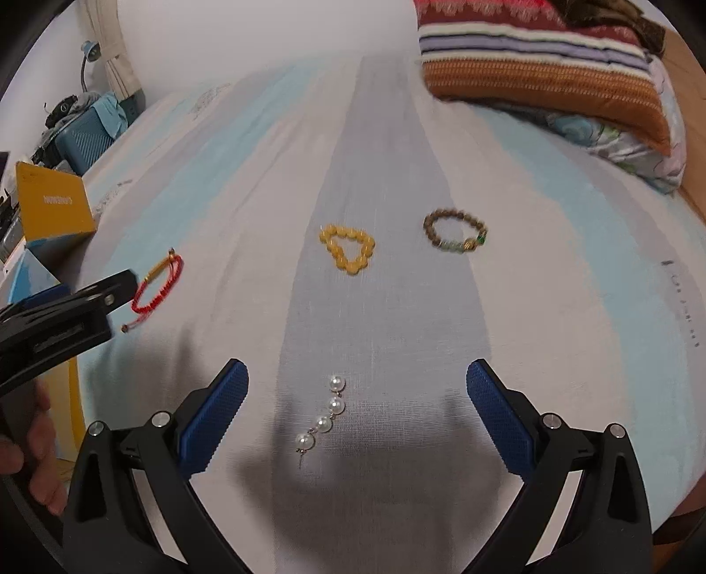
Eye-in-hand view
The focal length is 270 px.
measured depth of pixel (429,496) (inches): 5
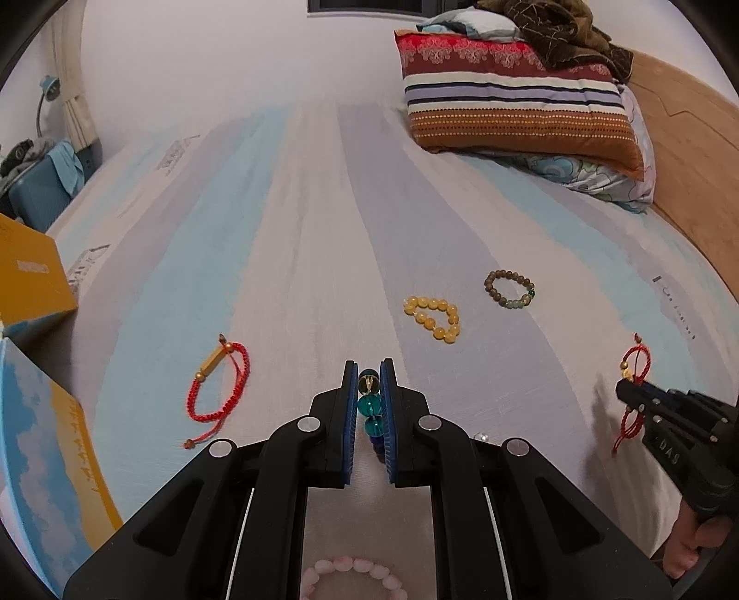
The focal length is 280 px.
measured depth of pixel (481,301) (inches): 11
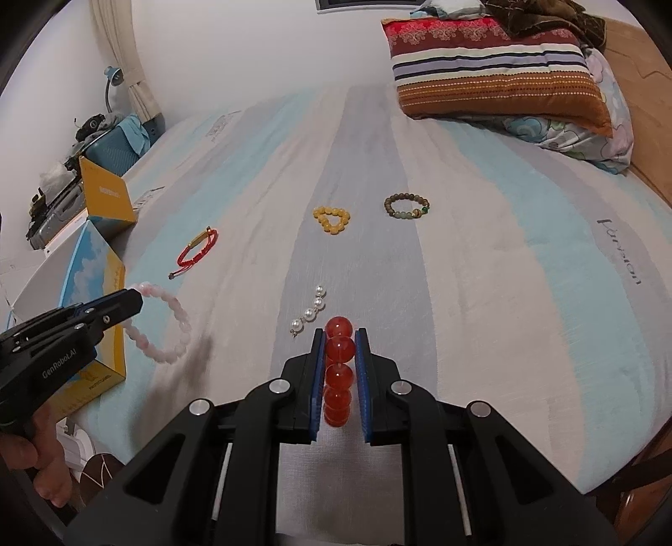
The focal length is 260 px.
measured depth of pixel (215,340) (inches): 9
